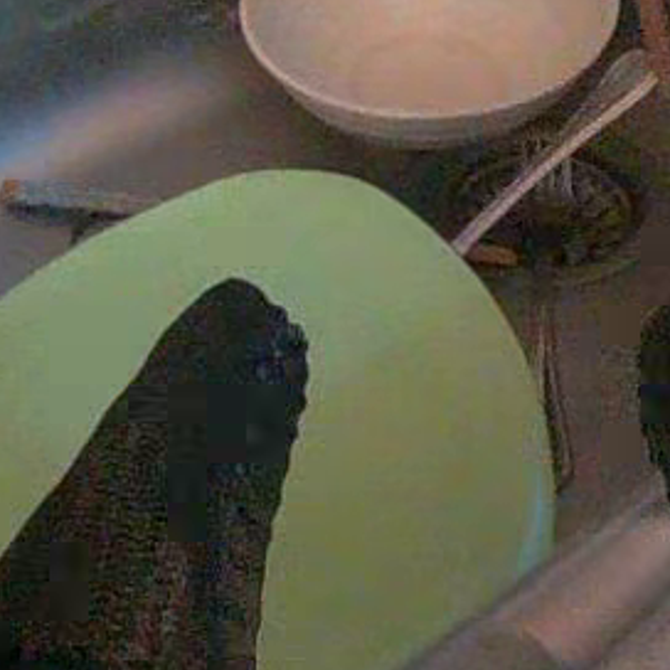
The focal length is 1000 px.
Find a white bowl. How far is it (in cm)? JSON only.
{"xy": [422, 18], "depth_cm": 42.3}
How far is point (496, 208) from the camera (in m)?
0.38
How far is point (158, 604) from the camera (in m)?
0.06
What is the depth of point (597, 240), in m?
0.41
